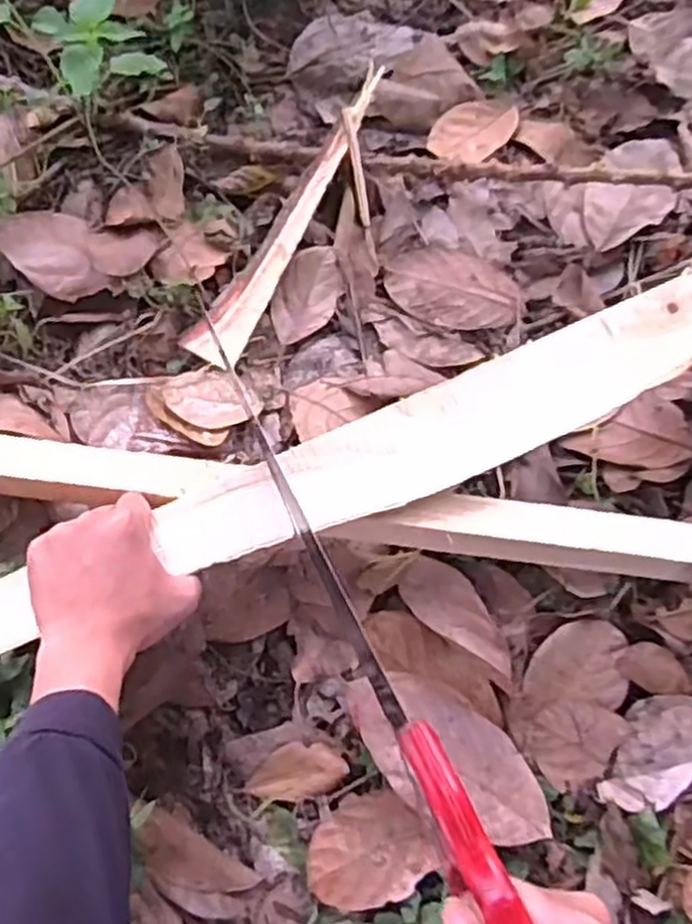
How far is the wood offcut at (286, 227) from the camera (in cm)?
69.4
